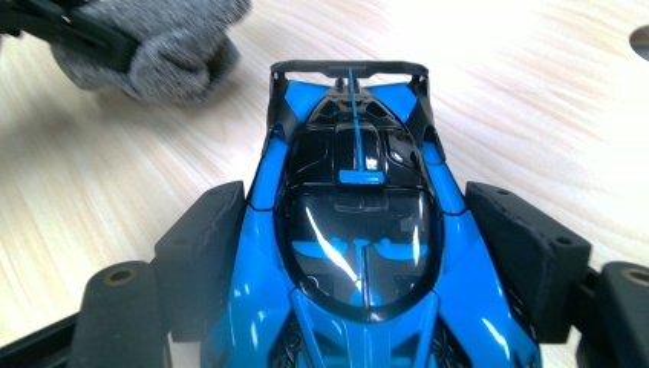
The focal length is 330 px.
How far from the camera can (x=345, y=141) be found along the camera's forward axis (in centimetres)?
8.6

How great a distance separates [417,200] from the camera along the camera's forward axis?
0.079 m

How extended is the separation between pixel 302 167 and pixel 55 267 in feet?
0.692

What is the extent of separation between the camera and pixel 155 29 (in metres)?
0.199

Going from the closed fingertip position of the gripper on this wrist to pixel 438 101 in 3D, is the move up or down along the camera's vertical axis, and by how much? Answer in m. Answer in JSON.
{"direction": "up", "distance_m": 0.065}

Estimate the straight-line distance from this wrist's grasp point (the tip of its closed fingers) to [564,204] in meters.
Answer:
0.151

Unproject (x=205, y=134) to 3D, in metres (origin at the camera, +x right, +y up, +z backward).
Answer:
(-0.088, 0.037, -0.248)

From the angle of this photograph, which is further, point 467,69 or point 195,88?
point 467,69

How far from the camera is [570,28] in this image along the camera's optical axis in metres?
0.262

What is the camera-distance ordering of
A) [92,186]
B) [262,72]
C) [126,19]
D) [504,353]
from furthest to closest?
[262,72] > [92,186] > [126,19] > [504,353]

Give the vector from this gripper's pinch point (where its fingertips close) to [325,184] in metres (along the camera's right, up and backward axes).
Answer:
(-0.009, 0.006, 0.032)

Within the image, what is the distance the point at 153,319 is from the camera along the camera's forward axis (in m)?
0.050

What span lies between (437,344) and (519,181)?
0.168 m

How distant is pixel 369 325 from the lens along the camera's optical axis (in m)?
0.067

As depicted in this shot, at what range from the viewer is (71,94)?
0.290 metres

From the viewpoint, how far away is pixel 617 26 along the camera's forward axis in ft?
0.845

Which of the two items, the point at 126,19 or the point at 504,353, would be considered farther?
the point at 126,19

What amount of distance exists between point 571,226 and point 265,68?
0.242m

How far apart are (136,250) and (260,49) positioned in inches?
7.48

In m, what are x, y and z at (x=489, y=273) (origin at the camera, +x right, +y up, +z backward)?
(0.037, -0.020, -0.074)

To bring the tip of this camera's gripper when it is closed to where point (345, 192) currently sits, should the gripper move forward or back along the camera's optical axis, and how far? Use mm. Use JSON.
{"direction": "back", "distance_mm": 33}

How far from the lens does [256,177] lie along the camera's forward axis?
8.6 cm

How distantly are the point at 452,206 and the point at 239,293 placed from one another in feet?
0.179

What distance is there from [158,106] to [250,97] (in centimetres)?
7.7

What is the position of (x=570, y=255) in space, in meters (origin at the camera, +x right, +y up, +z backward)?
(0.048, -0.014, -0.064)

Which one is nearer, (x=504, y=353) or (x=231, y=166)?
(x=504, y=353)

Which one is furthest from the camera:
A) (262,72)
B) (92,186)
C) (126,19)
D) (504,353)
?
(262,72)
